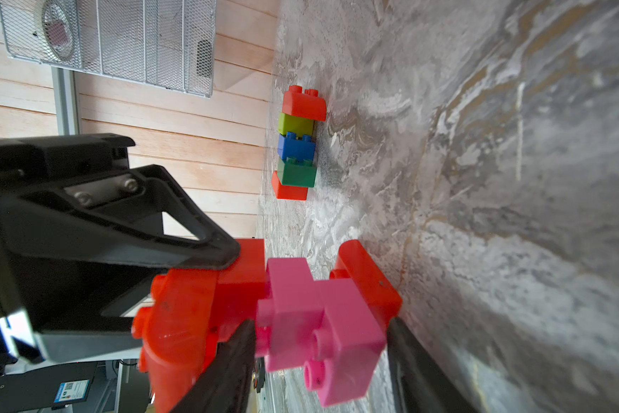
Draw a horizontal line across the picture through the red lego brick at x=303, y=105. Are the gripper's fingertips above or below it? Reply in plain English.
In the picture, the gripper's fingertips are below the red lego brick at x=303, y=105.
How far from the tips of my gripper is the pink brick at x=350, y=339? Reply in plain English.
Estimated at 1.5 centimeters.
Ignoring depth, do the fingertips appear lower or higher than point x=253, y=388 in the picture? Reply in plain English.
In the picture, the fingertips appear higher than point x=253, y=388.
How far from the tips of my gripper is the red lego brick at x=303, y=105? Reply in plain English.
Estimated at 17.0 centimeters.
